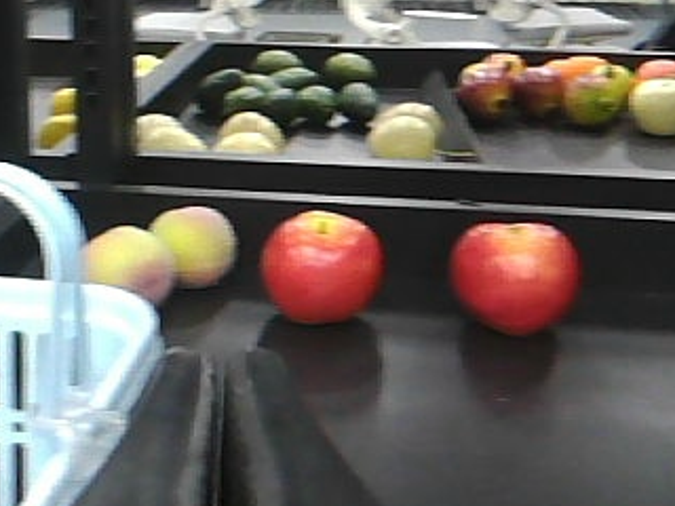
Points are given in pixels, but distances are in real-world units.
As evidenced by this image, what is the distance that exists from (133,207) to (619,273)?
443mm

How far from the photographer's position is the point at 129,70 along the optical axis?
101.3cm

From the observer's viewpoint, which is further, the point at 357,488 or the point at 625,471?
the point at 625,471

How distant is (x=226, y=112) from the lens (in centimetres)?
145.4

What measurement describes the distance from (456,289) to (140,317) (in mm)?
416

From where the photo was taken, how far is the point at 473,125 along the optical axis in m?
1.52

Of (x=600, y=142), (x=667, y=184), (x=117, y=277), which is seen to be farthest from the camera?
(x=600, y=142)

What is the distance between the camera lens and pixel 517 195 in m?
1.05

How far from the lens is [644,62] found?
1.67 meters

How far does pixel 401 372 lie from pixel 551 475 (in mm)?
155

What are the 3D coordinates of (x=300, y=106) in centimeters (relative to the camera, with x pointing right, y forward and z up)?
(-5.2, 146.5, 20.6)

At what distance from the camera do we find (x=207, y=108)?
1.51 metres

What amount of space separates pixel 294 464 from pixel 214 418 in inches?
0.47

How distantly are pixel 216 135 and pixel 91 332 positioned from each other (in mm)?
903

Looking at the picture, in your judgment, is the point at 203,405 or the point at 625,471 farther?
the point at 625,471

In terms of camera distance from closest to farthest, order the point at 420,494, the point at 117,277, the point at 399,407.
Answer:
the point at 420,494 < the point at 399,407 < the point at 117,277

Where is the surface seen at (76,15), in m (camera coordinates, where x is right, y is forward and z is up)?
(-0.242, 0.942, 0.221)

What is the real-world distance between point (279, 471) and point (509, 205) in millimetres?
887

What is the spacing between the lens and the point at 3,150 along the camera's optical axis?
1023 millimetres

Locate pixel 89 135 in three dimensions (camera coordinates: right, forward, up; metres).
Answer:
(-0.239, 0.985, 0.112)

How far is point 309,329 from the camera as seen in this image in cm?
86.5

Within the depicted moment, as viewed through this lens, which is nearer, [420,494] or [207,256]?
[420,494]

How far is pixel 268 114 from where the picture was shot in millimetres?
1433
